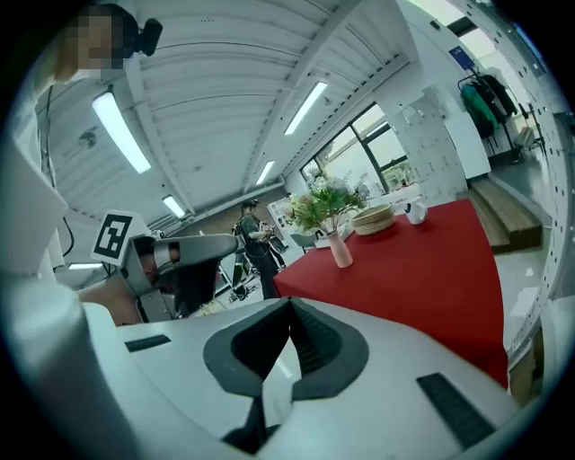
Question: Report the depth difference of the spot at pixel [289, 289] with respect to the vase @ [340, 251]. Answer in centimetres. A rough figure will do. Number only.
Answer: 12

Question: Tell me whether the spot at pixel [291, 205] is closer to the camera than the spot at pixel [306, 141].
Answer: Yes.

Question: camera to the spot at pixel [361, 139] longer than camera to the spot at pixel [314, 258]?
Answer: Yes.

Question: Who is nearer to the camera, the spot at pixel [222, 187] or the spot at pixel [310, 207]?
Answer: spot at pixel [310, 207]

Question: Report the point-to-point distance between the vase @ [340, 251] and the spot at pixel [314, 258]. Answer in centimetres. A rough figure will do. Number only.
Answer: 26

